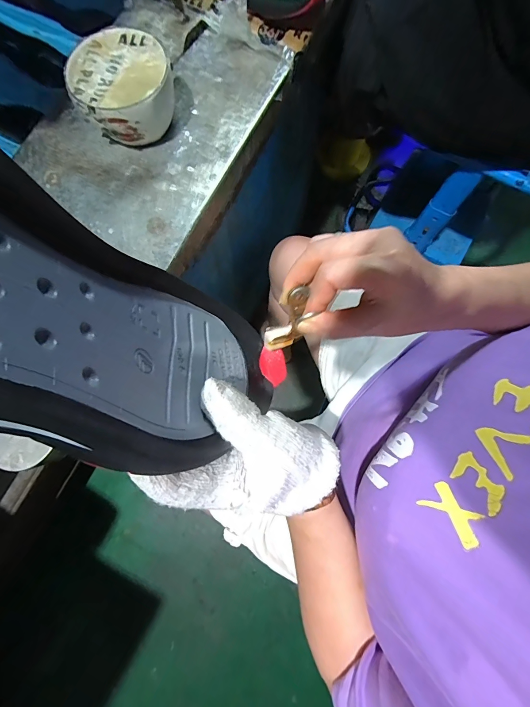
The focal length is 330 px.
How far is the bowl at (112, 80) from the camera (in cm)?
36.9
